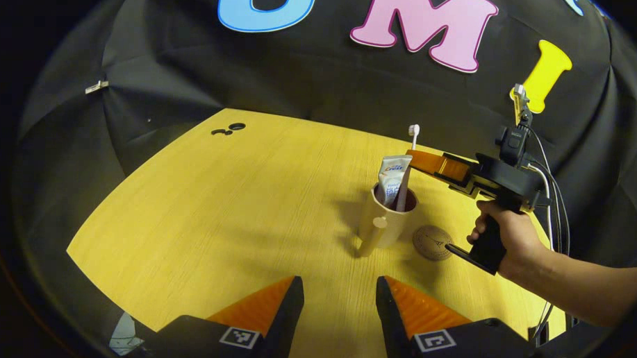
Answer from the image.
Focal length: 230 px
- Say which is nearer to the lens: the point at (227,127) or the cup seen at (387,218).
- the cup seen at (387,218)
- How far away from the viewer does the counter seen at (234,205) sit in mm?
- 417 mm
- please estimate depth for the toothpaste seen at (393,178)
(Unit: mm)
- 316 mm
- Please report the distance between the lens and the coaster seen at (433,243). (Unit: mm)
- 378 mm
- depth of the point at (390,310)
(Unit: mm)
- 96 mm
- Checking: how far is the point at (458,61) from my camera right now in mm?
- 428 mm
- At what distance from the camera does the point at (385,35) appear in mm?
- 434 mm
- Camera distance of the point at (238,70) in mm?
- 588 mm
